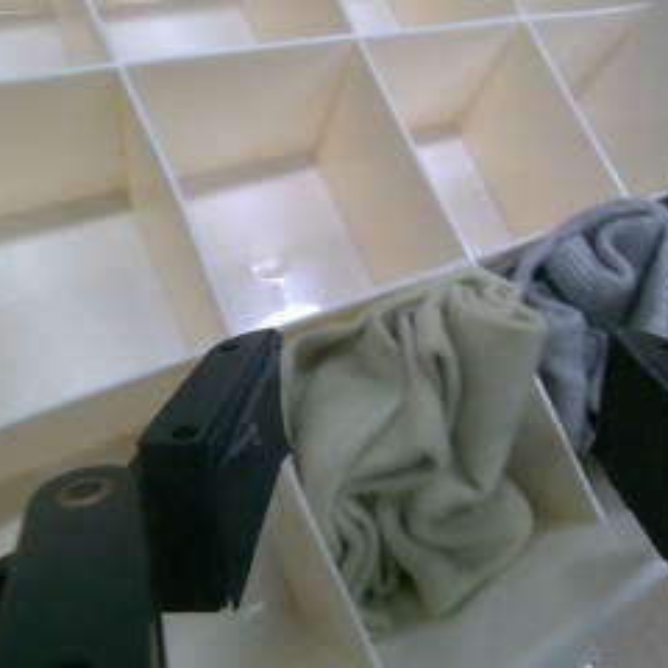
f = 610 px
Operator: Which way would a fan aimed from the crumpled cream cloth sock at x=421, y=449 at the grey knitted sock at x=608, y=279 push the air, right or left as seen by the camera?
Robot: right
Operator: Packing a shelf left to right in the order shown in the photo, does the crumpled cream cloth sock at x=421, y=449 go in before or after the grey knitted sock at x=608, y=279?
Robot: before
